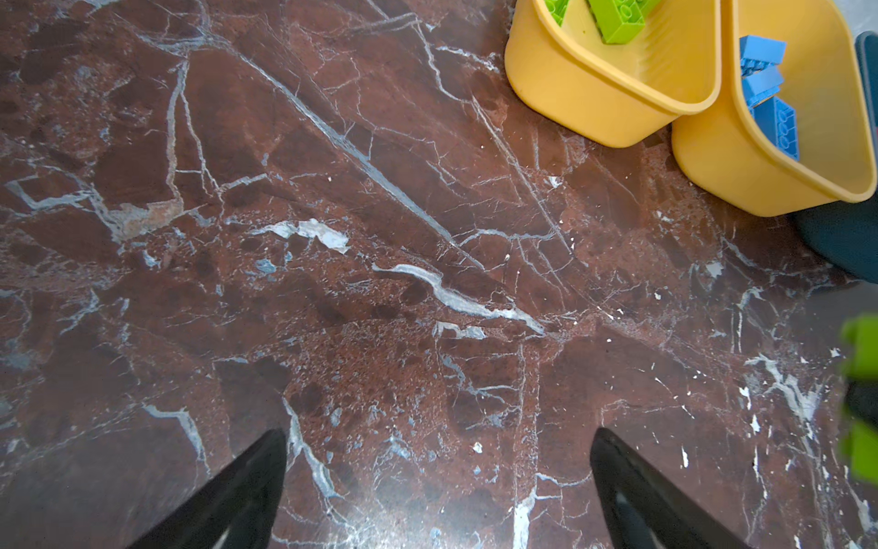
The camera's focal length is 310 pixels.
[request] Robot, how far are your fingertips from the lime green lego seen at (x=623, y=24) (mm)? A rough figure will do. Digits only.
[reply] 368
